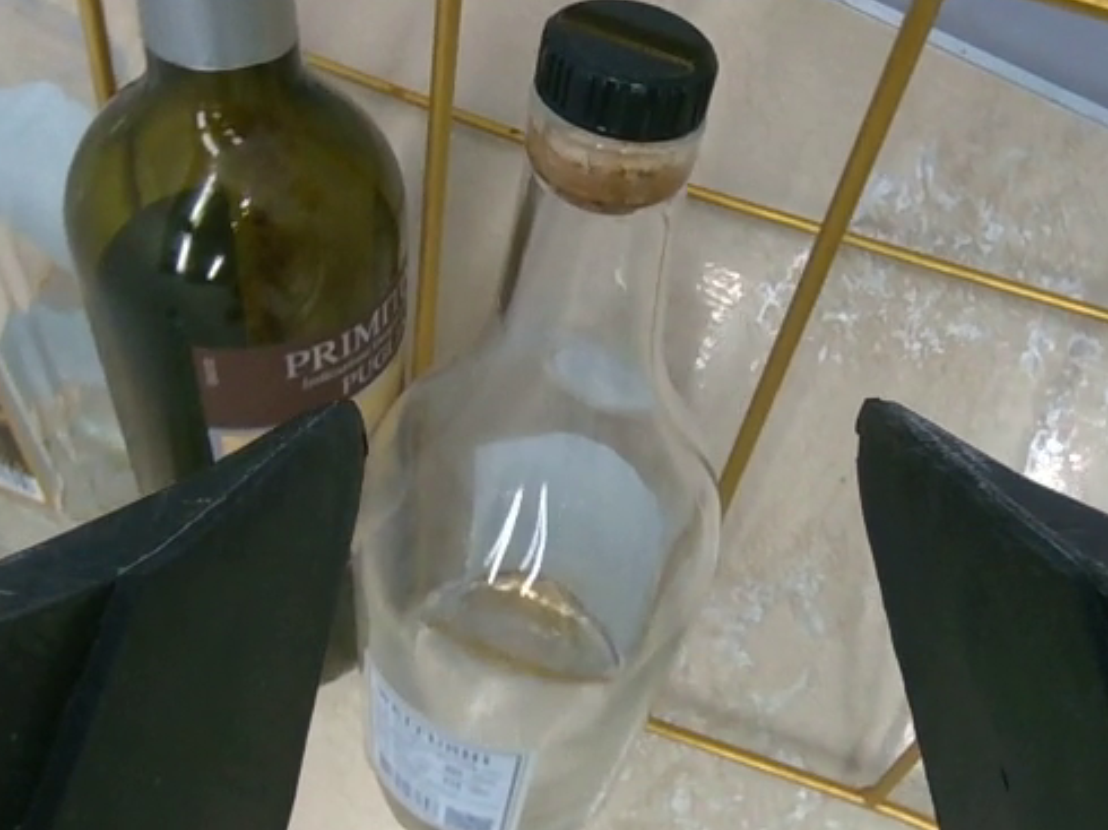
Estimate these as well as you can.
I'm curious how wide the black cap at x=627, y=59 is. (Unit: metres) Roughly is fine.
Roughly 0.03 metres

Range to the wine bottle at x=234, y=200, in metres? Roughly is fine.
Roughly 0.20 metres

